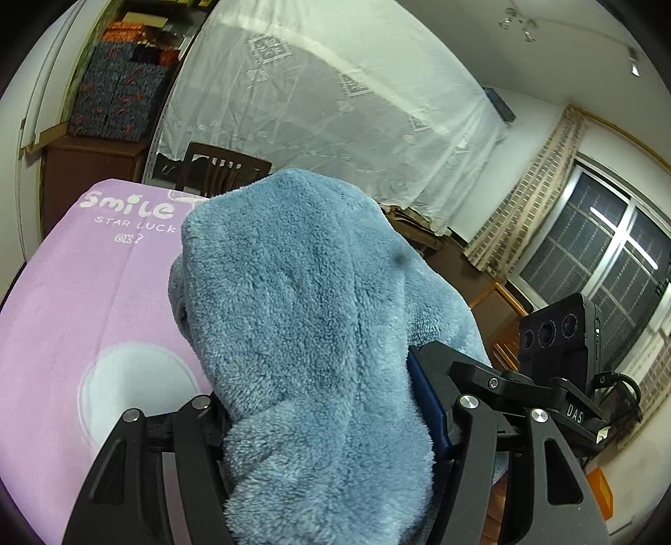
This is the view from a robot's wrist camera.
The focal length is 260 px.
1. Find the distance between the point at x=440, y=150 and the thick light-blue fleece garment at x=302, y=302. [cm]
around 162.4 cm
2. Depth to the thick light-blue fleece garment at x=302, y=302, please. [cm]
around 8.7 cm
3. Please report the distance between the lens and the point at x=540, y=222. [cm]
around 117.5 cm
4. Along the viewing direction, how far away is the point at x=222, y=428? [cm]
around 6.7 cm
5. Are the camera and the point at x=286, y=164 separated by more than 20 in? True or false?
true
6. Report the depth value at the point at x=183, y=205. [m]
around 0.520 m
